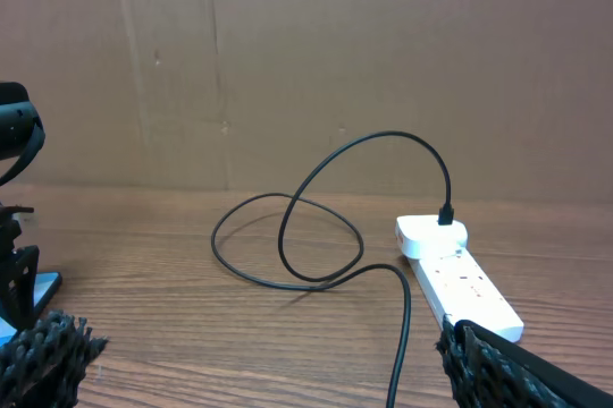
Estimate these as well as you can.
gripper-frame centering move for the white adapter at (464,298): 7.0 inches right; 6.0 inches down
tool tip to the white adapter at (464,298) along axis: 8.0 inches
